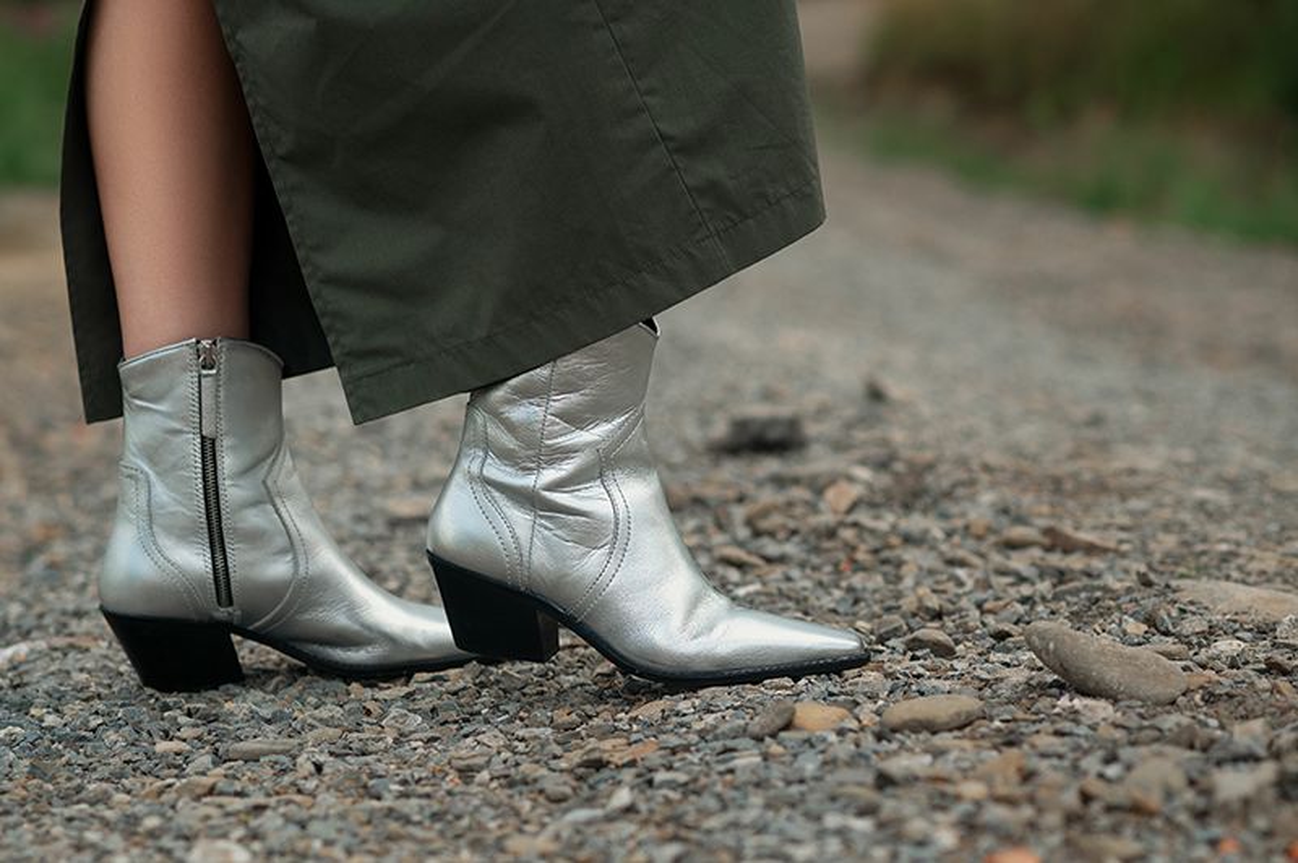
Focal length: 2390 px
The black boot sole seen at (541, 620) and the pebble seen at (1105, 665): which is the larger item?
=> Larger one: the black boot sole.
The length of the boot shaft seen at (200, 485) is what, in feet?
=> I'd say 0.5 feet.
Along whichever side is longest, how long is the brown rock seen at (932, 714), in feet?
=> Probably 0.2 feet.
